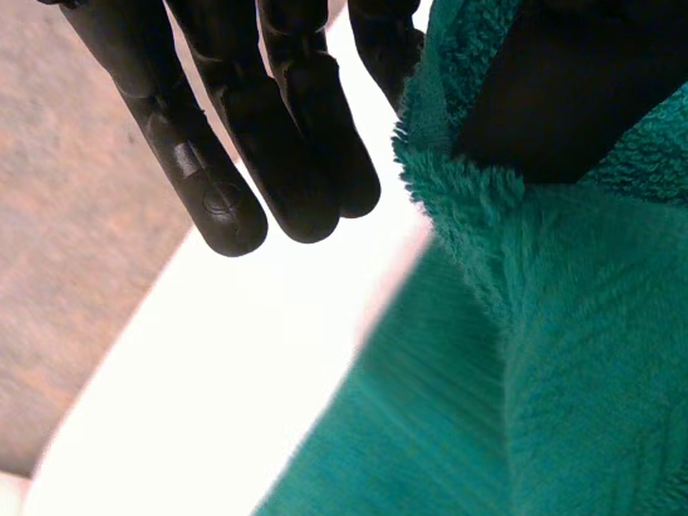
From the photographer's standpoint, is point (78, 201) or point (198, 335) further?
point (78, 201)

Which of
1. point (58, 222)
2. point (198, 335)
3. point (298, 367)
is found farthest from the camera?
point (58, 222)

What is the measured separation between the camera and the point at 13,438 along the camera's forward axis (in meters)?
0.525

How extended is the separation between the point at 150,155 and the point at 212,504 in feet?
1.246

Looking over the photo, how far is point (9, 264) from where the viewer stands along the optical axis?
485 millimetres

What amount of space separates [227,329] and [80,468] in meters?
0.205

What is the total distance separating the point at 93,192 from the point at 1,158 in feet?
0.261

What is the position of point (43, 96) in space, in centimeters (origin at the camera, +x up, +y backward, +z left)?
(15.1, -46.2, 27.9)

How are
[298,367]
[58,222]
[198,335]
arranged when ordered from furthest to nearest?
[58,222] > [198,335] > [298,367]

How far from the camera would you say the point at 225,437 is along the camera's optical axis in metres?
0.260

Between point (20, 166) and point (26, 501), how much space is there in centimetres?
31.9

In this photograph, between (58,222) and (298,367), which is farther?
(58,222)

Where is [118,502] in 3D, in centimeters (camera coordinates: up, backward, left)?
(-15.6, -32.0, 14.3)

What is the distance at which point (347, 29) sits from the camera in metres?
0.507

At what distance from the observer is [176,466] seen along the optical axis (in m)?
0.285

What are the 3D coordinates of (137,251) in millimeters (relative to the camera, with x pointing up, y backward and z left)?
(7, -530, 219)

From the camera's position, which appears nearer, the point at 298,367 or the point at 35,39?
the point at 298,367

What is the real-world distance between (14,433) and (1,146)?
0.964 ft

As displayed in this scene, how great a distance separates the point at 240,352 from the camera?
0.980 ft

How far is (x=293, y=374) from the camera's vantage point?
0.795 ft

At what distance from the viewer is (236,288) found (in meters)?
0.357

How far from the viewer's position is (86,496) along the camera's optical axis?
37.0 cm

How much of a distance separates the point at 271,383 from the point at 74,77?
385 mm
